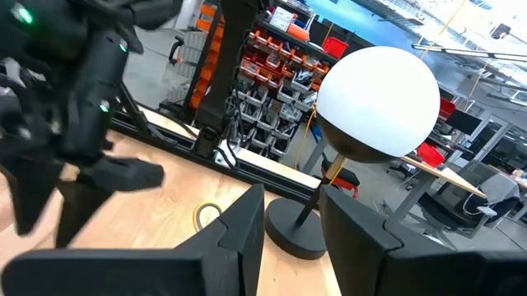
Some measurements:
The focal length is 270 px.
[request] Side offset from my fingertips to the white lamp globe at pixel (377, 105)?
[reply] 15.9 cm right
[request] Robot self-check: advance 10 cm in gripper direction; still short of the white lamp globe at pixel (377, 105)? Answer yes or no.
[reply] yes
